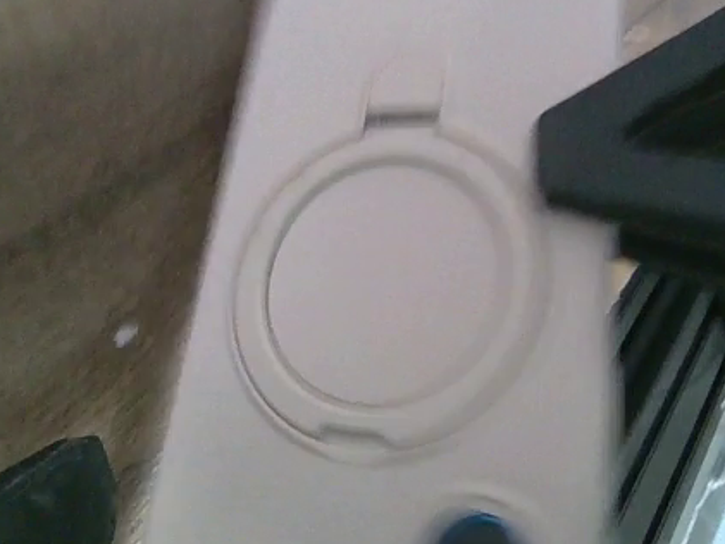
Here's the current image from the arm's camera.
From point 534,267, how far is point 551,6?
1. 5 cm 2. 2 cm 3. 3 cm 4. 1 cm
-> 1. 5 cm
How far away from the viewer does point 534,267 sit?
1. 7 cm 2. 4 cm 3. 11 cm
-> 3. 11 cm
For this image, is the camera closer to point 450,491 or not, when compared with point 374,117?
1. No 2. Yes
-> 2. Yes
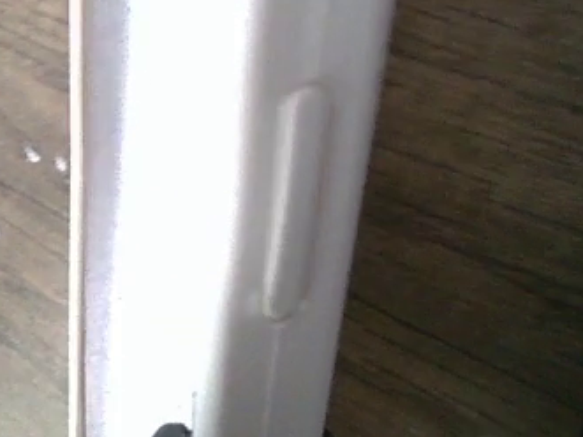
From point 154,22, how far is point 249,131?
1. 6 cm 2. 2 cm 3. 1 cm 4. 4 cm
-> 1. 6 cm
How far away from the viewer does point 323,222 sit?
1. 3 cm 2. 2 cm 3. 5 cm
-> 3. 5 cm
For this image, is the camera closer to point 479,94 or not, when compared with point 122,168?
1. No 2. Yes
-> 2. Yes
